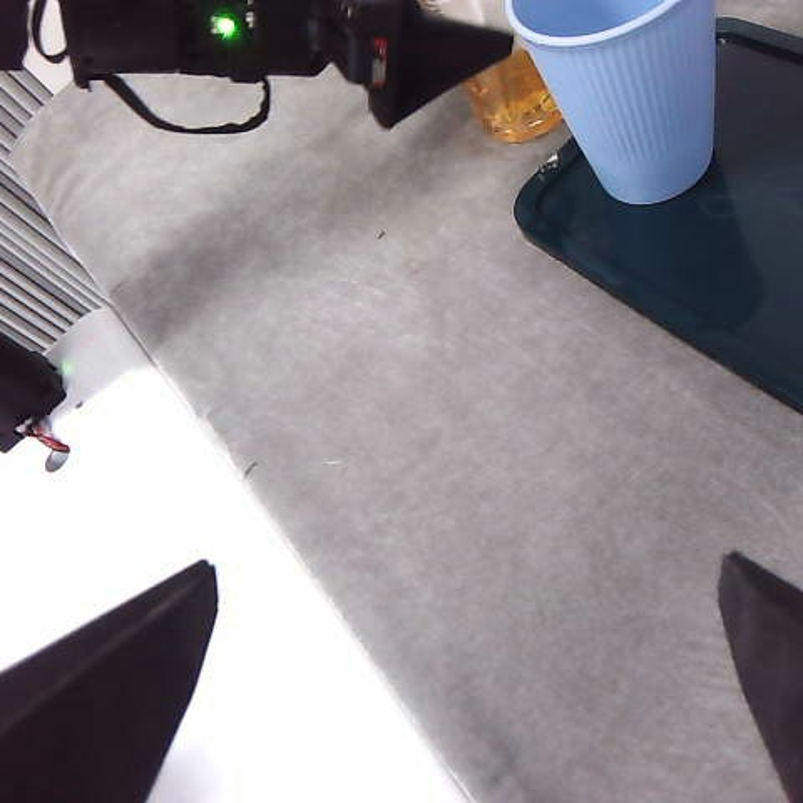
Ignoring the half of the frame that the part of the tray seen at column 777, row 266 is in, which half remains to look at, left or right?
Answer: Left
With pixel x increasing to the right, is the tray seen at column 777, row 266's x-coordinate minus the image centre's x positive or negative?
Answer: Positive
